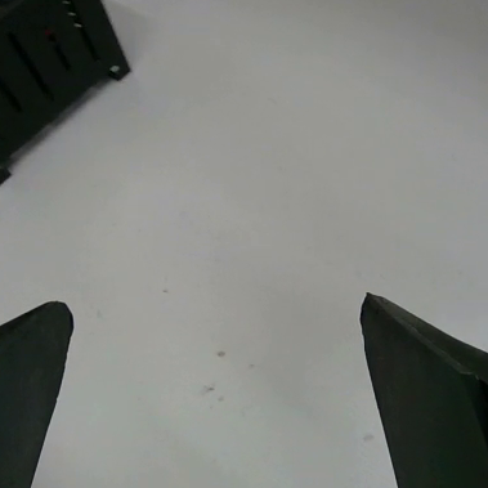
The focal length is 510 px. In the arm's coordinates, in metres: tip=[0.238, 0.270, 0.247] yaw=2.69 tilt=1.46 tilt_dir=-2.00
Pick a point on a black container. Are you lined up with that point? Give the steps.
Black container: pixel (40, 41)
Going straight down, the gripper lands at: (280, 456)
Offset right in the picture ≈ -0.186 m
Offset up in the picture ≈ 0.332 m
Picture right, in the arm's axes = (cos(yaw), sin(yaw)) = (cos(2.69), sin(2.69)) = (-0.900, 0.436)
Picture up, in the arm's axes = (-sin(yaw), cos(yaw)) = (-0.436, -0.900)
Move = offset right × picture right + offset up × picture up = -0.186 × (-0.900, 0.436) + 0.332 × (-0.436, -0.900) = (0.023, -0.380) m
New position = tip + move = (0.238, 0.270) + (0.023, -0.380) = (0.261, -0.110) m
Length of the move = √(0.023² + (-0.380)²) = 0.381 m
Lined up (within 0.02 m)? 0.381 ≥ 0.02, so no
